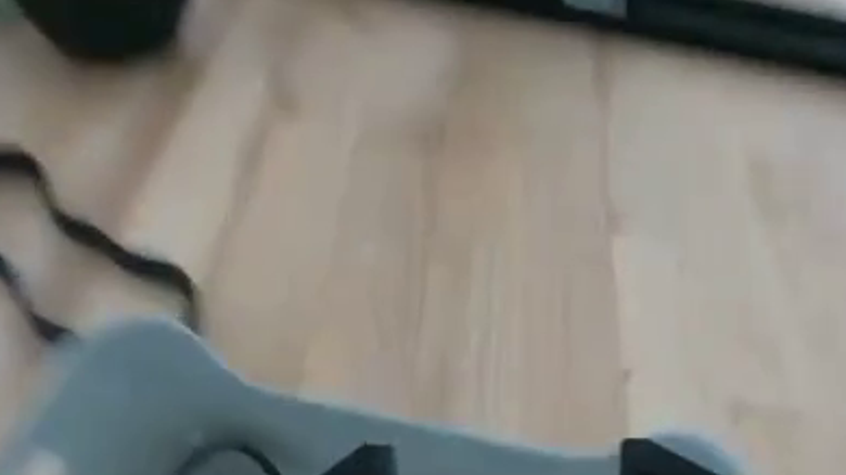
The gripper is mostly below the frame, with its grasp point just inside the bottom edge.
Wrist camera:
Is the bin @ (x=98, y=421) right of the gripper or left of it?
left

What advance is still needed to bring the fingertips level with the bin @ (x=98, y=421)? In cm, please.
about 8.1 centimetres

